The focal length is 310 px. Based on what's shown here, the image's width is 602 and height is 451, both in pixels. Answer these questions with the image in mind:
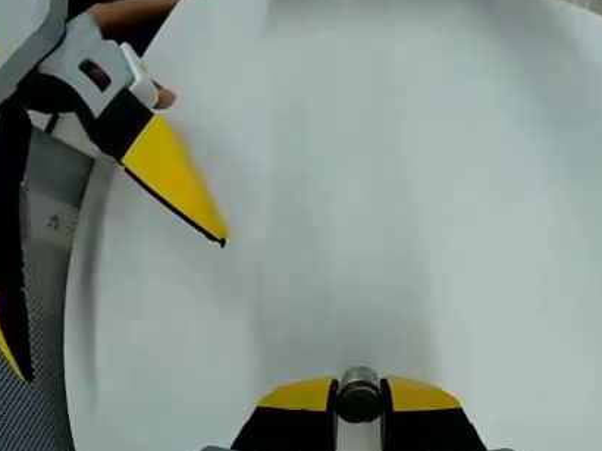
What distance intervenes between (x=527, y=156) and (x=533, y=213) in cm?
4.3

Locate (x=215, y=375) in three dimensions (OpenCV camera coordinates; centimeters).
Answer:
(-4.6, 7.4, 14.2)

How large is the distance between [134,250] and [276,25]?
0.224 meters

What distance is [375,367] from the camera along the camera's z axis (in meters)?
0.131

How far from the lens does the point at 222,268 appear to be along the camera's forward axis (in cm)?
16.3

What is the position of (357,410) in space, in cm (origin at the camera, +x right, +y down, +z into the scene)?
(1.8, 6.5, 9.4)

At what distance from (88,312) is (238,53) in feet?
0.751

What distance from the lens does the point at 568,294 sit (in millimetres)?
124

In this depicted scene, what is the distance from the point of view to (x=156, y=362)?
0.149m

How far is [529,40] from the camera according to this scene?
208 millimetres

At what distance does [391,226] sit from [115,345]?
0.581 ft

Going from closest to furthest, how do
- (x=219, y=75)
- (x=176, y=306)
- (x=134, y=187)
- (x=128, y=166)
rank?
1. (x=128, y=166)
2. (x=176, y=306)
3. (x=134, y=187)
4. (x=219, y=75)

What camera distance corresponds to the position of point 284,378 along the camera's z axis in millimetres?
137

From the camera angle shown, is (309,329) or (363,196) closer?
(309,329)

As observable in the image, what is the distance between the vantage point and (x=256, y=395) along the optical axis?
0.135 m

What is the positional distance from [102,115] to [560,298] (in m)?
0.233

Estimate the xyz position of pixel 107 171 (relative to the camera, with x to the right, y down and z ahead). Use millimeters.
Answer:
(-154, -44, 211)

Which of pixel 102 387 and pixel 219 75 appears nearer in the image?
pixel 102 387

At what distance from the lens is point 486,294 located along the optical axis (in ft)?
0.441

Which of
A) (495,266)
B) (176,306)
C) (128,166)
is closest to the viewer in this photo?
(128,166)

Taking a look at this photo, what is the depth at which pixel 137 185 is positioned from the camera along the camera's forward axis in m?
0.197

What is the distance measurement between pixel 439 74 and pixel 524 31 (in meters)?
0.154

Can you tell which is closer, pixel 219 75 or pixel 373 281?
pixel 373 281
